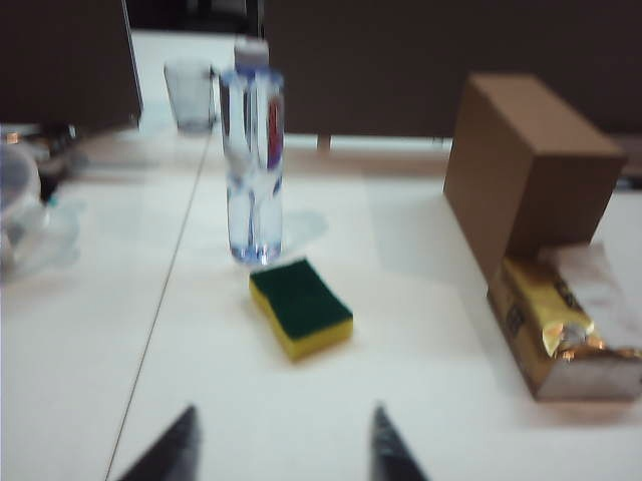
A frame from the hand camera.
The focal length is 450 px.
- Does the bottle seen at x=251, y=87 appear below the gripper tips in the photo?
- No.
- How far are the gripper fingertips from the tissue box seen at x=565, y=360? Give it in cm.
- 36.2 centimetres.
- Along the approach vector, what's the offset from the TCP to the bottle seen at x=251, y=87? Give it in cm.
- 37.2 centimetres.
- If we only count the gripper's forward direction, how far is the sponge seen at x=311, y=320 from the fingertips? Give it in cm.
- 28.1 centimetres.
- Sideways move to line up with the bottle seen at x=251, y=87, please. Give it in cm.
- Left: 6.7 centimetres.
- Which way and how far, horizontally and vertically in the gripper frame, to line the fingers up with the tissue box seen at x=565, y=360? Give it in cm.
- Right: 20.5 centimetres / down: 19.5 centimetres.
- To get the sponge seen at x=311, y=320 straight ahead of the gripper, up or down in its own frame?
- Down.
